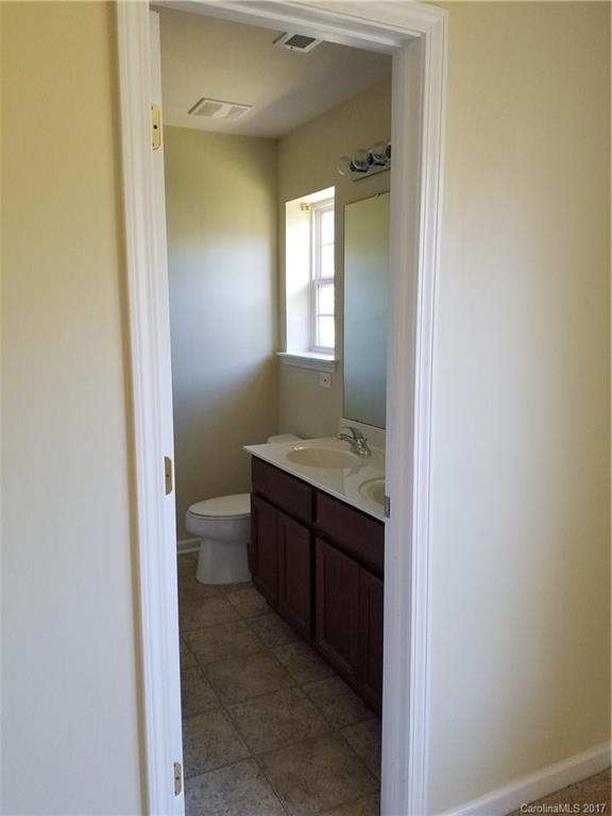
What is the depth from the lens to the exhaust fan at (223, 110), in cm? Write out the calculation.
Opposite edges: (187, 113), (251, 106)
Physical span parallel to the image plane: about 33.2 cm
Span in the image = sqrt((251 - 187)^2 + (113 - 106)^2) = 64 px
Focal length: about 610 px
Distance = focal length * physical span / span in the image = 610 * 33.2 / 64 = 316.4 cm
